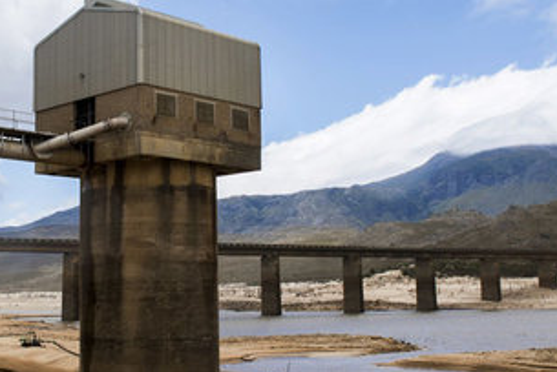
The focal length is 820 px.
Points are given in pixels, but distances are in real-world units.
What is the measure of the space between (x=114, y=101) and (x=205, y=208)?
5.21 m

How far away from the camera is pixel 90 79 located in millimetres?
31096

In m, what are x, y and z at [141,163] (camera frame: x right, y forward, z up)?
(-4.97, 29.54, 0.83)

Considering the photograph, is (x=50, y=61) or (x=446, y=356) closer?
(x=50, y=61)

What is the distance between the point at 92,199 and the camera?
30.4 metres

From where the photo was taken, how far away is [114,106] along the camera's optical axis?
97.9 ft

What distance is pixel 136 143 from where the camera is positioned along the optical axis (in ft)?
94.0

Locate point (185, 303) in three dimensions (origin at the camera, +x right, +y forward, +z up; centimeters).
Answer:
(-337, 2957, -423)

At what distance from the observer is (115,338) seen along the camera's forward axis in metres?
29.0

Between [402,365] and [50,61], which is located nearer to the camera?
[50,61]

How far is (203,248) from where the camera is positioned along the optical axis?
30.2 metres

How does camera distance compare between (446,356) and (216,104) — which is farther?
(446,356)

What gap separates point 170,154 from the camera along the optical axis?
29.4 metres

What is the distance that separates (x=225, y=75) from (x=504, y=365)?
23601 millimetres

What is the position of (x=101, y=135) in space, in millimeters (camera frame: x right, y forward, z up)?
(-6493, 29755, 1843)

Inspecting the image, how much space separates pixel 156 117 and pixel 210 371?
31.3 feet

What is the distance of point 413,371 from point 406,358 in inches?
259

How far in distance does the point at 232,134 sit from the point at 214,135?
1051mm

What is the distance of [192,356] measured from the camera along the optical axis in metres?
29.7

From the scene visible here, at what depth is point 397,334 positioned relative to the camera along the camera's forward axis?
7650cm

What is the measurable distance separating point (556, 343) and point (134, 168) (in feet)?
137
